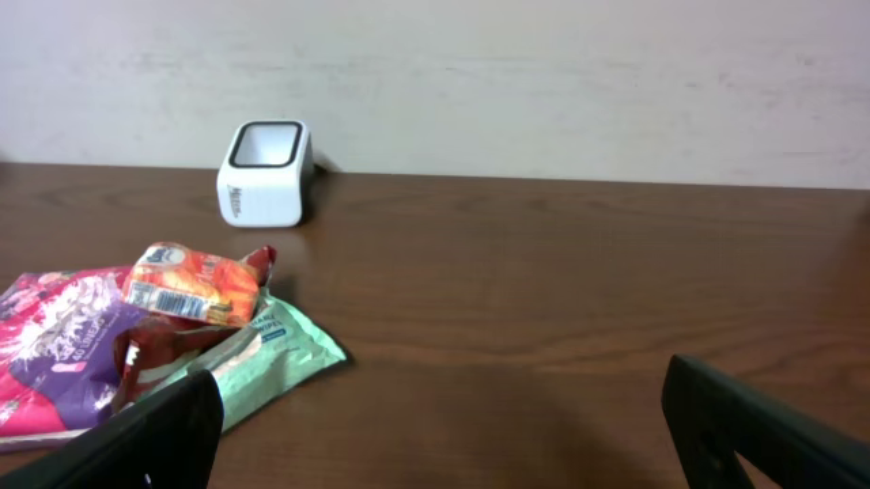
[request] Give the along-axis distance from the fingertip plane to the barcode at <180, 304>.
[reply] 14.7 centimeters more.
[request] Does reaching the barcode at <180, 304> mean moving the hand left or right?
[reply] I'd say left.
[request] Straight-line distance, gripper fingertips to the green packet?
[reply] 20.6 centimeters from the fingertips.
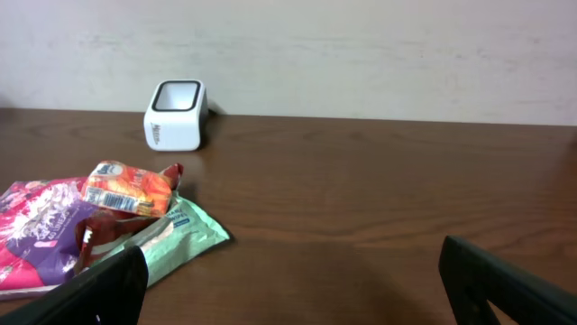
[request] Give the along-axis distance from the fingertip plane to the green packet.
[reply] 15.0 centimeters more.
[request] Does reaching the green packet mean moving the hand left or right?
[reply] I'd say left.
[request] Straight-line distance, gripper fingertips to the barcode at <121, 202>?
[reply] 22.0 centimeters from the fingertips.
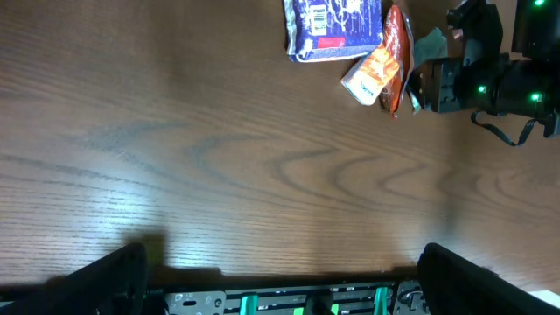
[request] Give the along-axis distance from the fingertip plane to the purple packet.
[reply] 31.2 centimeters more.
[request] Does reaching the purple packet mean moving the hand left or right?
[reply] I'd say right.
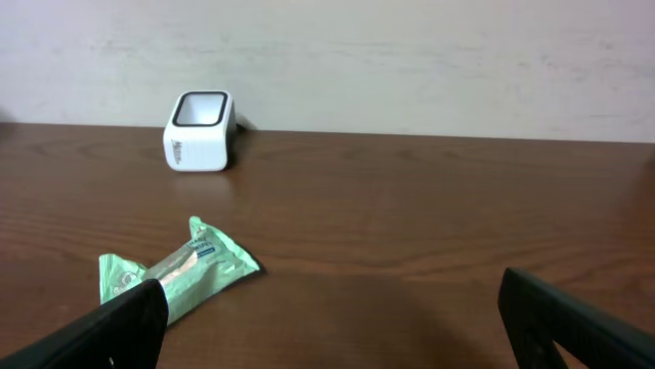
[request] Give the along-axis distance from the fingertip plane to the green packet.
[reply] 15.1 centimeters more.
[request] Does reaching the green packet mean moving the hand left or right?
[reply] I'd say left.
